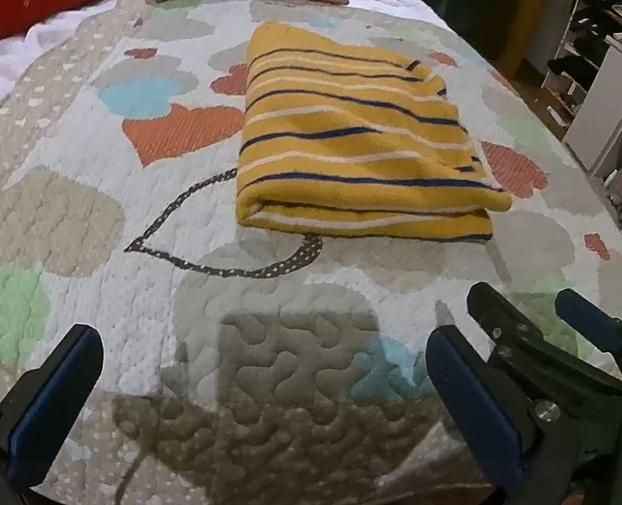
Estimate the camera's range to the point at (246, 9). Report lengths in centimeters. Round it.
56 centimeters
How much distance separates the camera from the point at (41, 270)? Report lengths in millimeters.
205 millimeters
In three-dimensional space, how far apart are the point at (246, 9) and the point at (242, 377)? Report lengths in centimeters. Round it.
60 centimeters
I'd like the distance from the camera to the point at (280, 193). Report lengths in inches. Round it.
10 inches
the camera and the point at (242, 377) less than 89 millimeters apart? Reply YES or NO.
NO
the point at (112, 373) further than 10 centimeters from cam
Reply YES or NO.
YES
